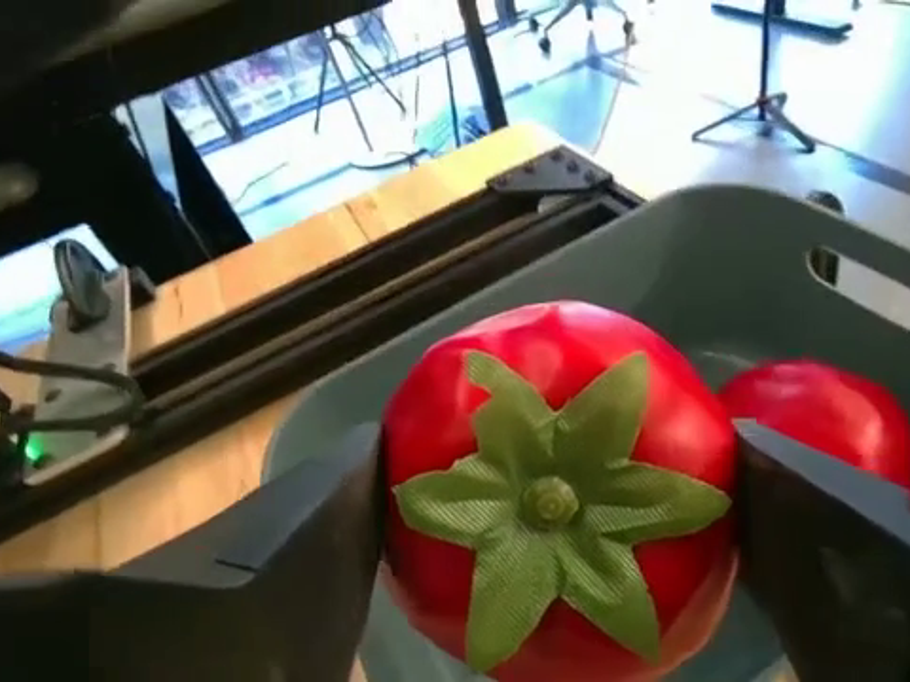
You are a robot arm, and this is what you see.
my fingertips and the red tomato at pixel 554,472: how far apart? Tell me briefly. Straight-line range from the fingertips to the red tomato at pixel 554,472: 22 mm.
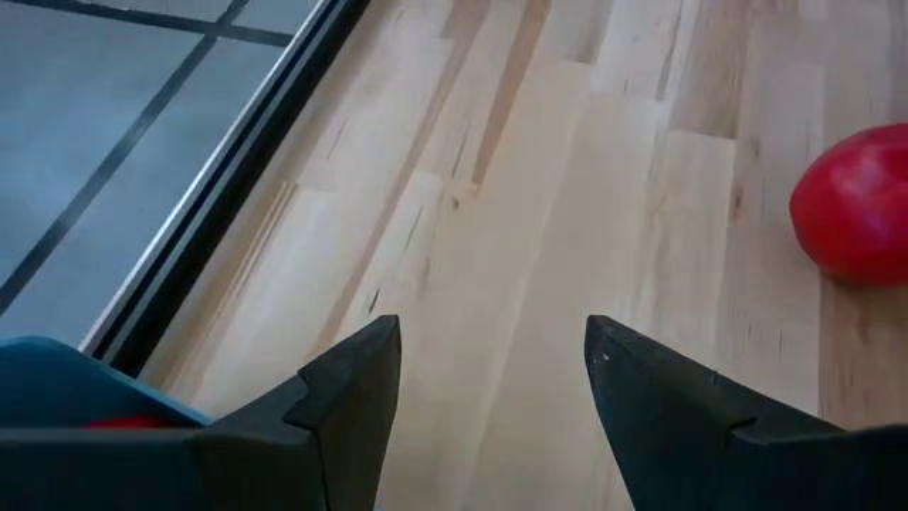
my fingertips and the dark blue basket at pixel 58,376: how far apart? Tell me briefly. Straight-line range from the fingertips to the dark blue basket at pixel 58,376: 189 mm.
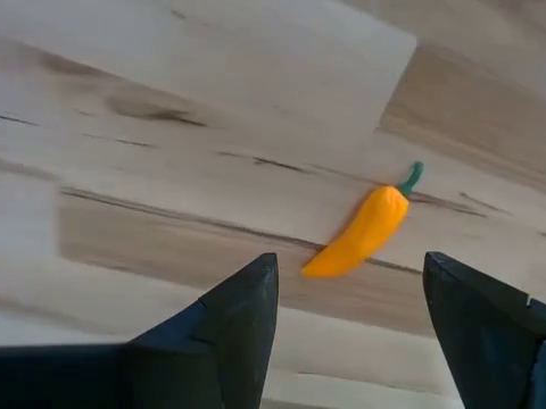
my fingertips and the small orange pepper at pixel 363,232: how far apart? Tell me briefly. Straight-line range from the fingertips to the small orange pepper at pixel 363,232: 35 mm.
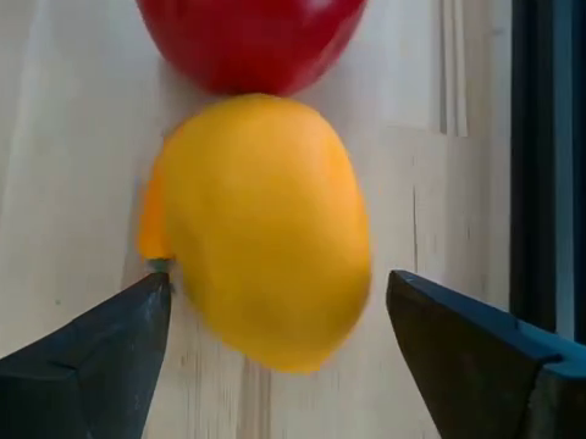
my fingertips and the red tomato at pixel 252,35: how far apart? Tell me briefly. Straight-line range from the fingertips to the red tomato at pixel 252,35: 67 mm.
